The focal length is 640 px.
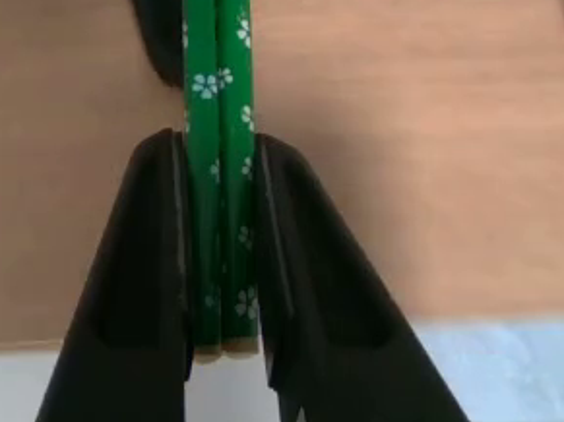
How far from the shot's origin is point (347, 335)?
0.089m

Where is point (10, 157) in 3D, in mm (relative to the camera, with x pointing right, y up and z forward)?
(-69, 13, 152)

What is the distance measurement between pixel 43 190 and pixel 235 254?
0.067 meters

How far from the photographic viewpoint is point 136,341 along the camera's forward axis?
8.1cm

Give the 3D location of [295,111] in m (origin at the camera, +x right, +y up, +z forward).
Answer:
(0.003, 0.026, 0.167)

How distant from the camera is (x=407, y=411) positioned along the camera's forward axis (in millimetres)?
77

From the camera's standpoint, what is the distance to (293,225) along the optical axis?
0.102m

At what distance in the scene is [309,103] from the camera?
0.551 ft

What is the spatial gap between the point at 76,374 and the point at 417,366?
0.136ft

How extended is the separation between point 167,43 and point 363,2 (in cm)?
5.7

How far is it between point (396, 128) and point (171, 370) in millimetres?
112

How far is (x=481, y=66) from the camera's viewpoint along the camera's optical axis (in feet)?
0.584

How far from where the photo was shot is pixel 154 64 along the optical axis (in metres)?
0.158

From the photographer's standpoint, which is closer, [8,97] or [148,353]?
[148,353]

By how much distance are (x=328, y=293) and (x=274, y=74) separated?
8.8 cm

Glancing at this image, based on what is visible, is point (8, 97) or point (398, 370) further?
point (8, 97)

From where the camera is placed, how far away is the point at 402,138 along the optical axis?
0.172 m

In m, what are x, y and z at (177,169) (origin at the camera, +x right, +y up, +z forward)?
(-0.019, 0.008, 0.113)

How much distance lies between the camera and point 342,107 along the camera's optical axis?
17.0 cm

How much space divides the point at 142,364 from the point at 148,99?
0.320ft

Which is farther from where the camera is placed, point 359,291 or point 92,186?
point 92,186
